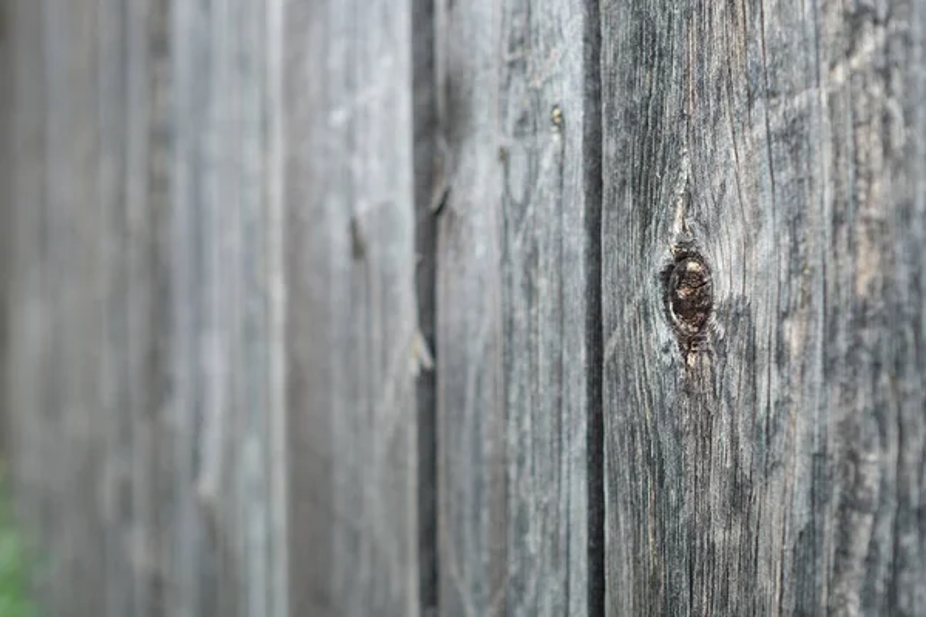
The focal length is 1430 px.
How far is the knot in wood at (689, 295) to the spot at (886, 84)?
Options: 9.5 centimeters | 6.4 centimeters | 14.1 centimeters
9.5 centimeters
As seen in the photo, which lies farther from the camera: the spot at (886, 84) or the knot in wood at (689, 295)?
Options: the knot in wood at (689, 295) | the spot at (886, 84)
the knot in wood at (689, 295)
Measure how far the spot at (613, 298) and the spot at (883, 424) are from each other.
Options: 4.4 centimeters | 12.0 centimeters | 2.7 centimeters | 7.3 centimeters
12.0 centimeters
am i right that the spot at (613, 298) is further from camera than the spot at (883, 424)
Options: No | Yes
Yes
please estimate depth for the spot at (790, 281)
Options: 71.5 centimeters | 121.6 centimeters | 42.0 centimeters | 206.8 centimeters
42.0 centimeters
